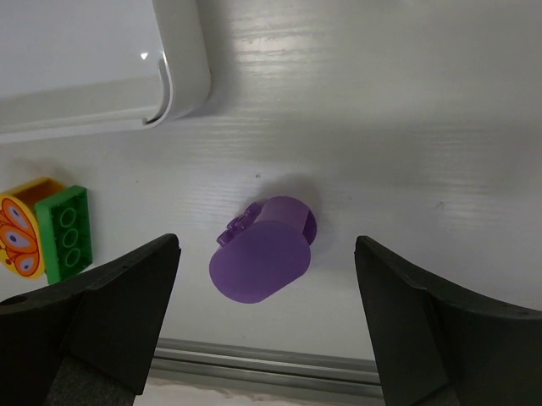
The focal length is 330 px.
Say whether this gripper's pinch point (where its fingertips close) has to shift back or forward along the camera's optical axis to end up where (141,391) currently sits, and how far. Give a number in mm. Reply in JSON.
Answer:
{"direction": "back", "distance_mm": 38}

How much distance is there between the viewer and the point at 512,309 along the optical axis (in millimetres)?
68

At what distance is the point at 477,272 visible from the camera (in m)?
0.19

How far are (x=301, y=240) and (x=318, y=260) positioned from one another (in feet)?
0.15

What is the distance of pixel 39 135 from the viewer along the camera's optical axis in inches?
7.49

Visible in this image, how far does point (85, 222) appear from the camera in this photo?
22.9 cm

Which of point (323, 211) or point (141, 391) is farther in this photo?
point (323, 211)

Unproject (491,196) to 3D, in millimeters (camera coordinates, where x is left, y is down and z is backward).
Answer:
(-110, -2, -169)

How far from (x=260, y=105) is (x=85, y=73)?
0.10 metres

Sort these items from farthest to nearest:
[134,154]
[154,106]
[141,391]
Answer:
[134,154] → [154,106] → [141,391]

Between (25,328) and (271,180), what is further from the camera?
(271,180)

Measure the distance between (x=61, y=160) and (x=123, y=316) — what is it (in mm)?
164

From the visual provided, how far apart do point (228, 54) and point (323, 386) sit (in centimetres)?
23.6

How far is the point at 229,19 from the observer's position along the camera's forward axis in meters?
0.16

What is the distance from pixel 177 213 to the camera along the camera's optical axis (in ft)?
0.70

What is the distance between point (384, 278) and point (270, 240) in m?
0.07

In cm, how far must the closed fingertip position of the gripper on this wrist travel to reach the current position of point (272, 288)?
4.3

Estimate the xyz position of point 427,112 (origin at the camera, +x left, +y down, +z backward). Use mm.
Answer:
(-72, -43, -160)

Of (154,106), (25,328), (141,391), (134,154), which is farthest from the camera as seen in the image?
(134,154)

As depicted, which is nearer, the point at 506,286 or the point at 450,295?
the point at 450,295

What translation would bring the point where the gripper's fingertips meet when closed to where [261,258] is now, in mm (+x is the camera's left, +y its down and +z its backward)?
(3, 11, -25)

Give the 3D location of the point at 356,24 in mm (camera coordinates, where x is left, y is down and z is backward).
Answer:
(-36, -81, -152)

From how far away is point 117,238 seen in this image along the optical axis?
0.23m

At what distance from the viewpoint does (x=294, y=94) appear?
6.69 inches

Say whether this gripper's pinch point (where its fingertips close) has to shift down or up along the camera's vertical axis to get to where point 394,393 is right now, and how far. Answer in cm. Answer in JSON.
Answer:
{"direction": "down", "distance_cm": 3.9}

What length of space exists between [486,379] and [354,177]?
129 mm

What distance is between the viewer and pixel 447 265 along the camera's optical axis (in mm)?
189
